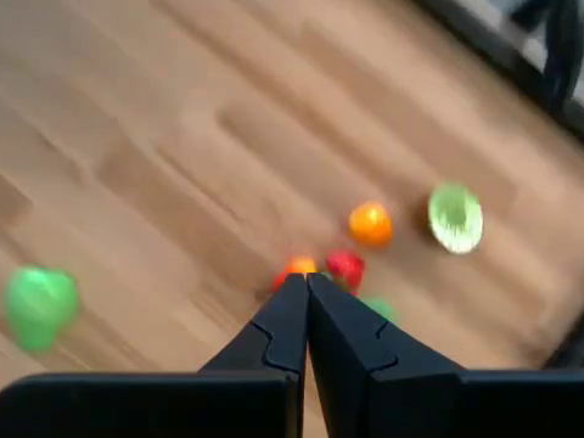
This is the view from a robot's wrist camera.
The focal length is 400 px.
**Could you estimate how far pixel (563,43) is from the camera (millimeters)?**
311 mm

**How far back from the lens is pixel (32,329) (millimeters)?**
265 mm

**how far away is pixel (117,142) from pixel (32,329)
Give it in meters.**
0.147 m

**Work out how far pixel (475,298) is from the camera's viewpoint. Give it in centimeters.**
32.4 cm

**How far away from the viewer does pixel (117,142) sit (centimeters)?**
29.6 cm

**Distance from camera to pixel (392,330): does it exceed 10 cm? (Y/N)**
N

